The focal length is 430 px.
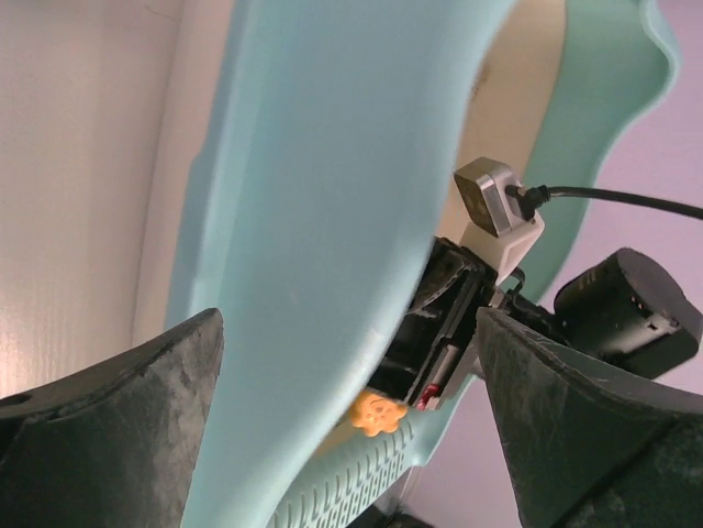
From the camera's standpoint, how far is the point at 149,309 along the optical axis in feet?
0.739

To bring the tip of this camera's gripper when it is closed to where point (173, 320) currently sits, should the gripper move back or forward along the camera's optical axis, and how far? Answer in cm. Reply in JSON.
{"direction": "forward", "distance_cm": 2.0}

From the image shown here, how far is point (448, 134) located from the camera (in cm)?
13.0

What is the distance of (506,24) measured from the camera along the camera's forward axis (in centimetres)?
35.7

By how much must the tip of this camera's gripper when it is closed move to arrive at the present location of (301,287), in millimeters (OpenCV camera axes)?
(-17, -10, 2)

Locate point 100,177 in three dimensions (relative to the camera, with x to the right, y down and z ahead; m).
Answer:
(-0.123, -0.042, 0.204)

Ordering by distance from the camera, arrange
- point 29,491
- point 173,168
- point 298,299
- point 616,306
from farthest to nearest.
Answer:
1. point 616,306
2. point 173,168
3. point 298,299
4. point 29,491

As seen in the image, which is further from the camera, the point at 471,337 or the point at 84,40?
the point at 471,337

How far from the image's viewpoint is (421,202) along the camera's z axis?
0.134 metres

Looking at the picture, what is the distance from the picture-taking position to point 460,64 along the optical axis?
0.404 feet

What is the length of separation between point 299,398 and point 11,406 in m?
0.101

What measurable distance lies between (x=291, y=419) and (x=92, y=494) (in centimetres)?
9.3

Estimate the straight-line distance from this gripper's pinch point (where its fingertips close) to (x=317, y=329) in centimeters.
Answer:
1.2

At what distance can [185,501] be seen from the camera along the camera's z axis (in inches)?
4.52

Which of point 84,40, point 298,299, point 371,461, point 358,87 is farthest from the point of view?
point 371,461

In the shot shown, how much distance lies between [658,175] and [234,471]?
65.9 centimetres

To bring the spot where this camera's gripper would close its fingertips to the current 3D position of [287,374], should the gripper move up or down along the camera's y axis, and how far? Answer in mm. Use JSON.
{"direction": "down", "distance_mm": 22}

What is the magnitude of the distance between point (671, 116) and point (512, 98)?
34.0 centimetres

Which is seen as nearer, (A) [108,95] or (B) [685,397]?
(B) [685,397]

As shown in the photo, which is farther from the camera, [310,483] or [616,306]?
[310,483]

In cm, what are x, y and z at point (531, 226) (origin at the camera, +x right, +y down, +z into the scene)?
(10.5, -2.3, 25.4)

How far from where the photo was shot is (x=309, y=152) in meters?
0.143

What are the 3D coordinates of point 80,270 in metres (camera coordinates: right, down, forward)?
(-0.138, 0.003, 0.214)

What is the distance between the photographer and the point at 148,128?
0.213 m

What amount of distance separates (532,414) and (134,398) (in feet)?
0.298

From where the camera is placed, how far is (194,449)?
0.122m

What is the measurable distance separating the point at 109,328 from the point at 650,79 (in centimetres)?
38.7
